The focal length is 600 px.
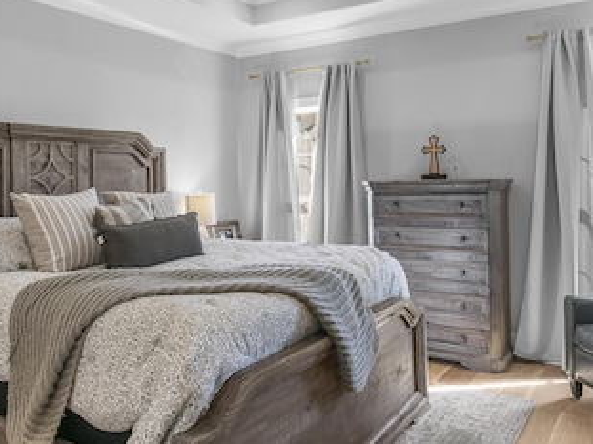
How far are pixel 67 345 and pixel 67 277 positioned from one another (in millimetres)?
520

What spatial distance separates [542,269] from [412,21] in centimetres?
214

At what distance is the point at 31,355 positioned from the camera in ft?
7.19

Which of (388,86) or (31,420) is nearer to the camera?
(31,420)

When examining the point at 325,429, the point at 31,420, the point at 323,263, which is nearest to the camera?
the point at 31,420

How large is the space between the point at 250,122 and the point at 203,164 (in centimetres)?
72

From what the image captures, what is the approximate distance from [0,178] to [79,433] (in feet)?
6.58

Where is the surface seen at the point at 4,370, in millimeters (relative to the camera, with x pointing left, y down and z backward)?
(1169, 588, -2379)

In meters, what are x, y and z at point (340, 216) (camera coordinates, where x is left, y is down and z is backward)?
(-0.36, -0.06, -5.14)

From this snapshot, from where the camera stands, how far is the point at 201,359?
1903mm

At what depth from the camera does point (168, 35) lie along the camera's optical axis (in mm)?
4899

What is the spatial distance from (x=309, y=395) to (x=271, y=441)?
0.28 metres

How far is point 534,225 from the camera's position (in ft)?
14.3

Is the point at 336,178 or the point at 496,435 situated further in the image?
the point at 336,178

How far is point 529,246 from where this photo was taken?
4.44 m

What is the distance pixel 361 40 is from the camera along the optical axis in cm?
508

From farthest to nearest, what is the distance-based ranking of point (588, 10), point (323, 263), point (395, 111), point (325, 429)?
point (395, 111) > point (588, 10) > point (323, 263) > point (325, 429)

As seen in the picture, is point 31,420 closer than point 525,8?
Yes

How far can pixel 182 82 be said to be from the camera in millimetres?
5070

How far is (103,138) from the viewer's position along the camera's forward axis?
420cm

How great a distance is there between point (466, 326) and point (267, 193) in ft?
6.92

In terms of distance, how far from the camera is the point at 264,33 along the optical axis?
5.19 metres

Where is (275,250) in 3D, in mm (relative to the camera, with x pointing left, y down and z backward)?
(137, 166, -3699)
